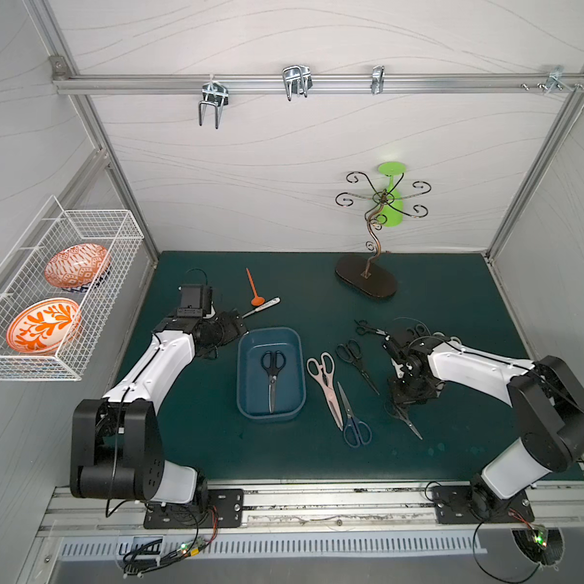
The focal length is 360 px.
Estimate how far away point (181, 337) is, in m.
0.599
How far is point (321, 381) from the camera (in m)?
0.933
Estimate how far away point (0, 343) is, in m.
0.609
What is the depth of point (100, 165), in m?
0.903
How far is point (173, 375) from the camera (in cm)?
56.4
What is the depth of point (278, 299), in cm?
110.8
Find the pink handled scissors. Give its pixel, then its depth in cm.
(322, 368), 95.7 cm
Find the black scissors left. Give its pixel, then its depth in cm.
(272, 363), 95.9 cm
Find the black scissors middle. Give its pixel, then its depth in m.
(350, 353), 0.986 m
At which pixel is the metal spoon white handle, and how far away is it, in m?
(272, 302), 1.096 m
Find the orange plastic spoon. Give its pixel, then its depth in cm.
(258, 300), 111.1 cm
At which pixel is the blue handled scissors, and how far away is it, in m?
(357, 431), 0.849 m
